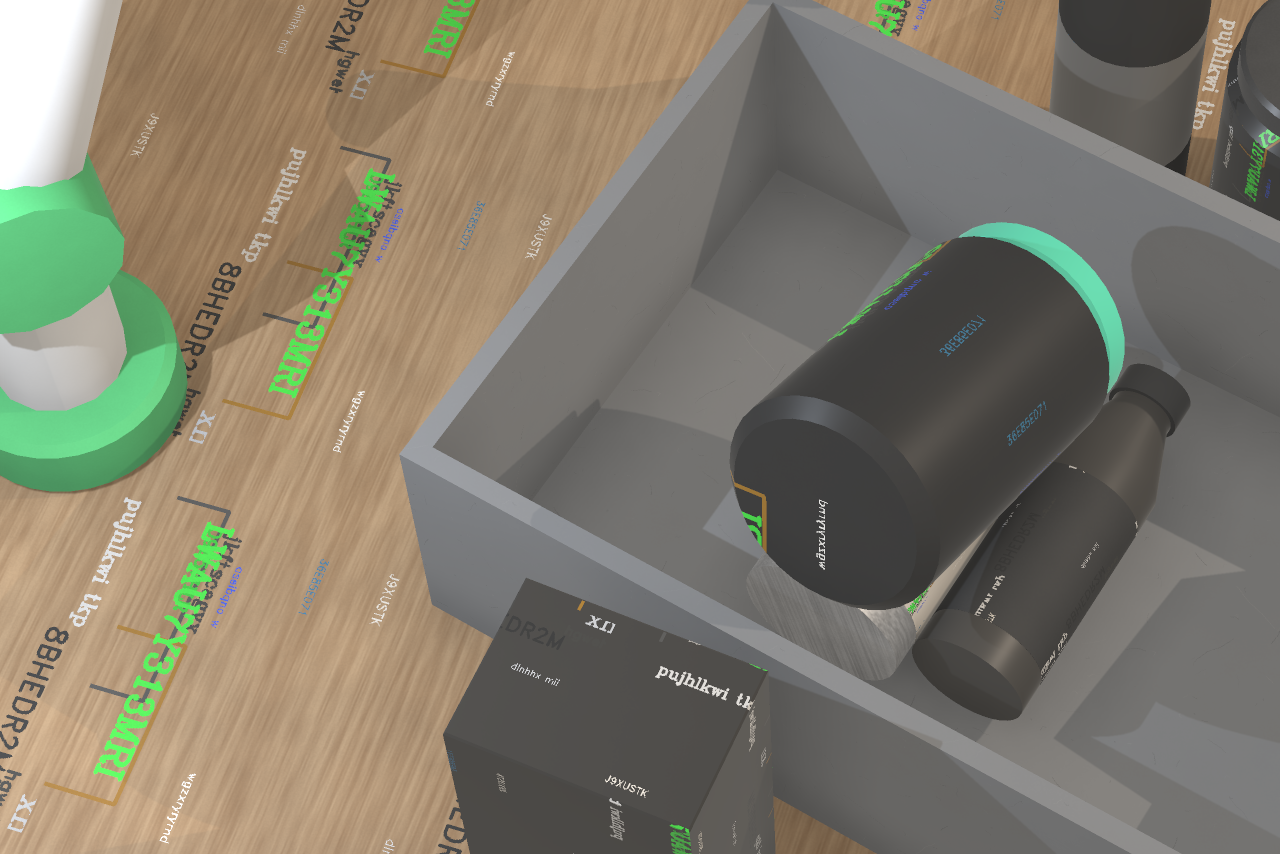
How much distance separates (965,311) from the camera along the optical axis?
1243 millimetres

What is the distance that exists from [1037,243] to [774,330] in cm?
18.4

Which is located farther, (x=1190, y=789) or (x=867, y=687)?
(x=1190, y=789)

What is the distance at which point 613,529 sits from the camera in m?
1.393

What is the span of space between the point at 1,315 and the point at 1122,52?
0.448m

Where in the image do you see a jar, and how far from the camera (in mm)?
(927, 415), 1206 mm

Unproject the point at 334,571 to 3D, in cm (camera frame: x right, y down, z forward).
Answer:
(-12.4, 5.9, 139.3)

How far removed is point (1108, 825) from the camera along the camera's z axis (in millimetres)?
1189

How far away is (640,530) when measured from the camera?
1392 mm

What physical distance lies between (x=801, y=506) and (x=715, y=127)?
0.725 feet

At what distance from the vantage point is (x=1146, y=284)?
138.4 cm

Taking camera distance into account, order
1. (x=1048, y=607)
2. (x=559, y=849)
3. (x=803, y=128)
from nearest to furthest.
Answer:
(x=559, y=849)
(x=1048, y=607)
(x=803, y=128)

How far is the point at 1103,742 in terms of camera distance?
133.4cm

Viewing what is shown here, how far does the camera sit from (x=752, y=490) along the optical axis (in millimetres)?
1239

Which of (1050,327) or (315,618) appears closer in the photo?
(1050,327)

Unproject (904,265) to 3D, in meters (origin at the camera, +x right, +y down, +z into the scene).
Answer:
(0.112, -0.068, 1.452)

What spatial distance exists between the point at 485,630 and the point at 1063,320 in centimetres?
27.2

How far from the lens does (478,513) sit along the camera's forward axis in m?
1.281
